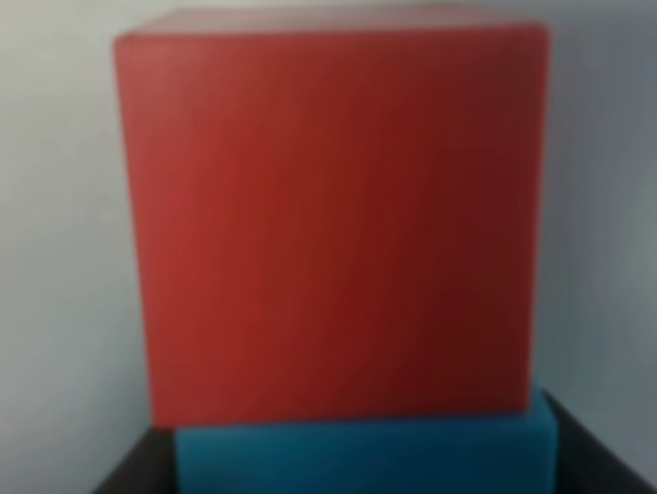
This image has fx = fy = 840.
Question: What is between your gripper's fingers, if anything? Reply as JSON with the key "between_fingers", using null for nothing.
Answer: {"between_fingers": "blue block"}

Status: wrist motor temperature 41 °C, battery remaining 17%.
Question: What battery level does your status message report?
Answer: The battery is at 17%.

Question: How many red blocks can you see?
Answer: There is one red block.

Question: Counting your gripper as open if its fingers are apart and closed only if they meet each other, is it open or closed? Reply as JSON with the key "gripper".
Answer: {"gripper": "open"}

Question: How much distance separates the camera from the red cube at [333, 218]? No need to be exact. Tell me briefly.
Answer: It's 90mm away.

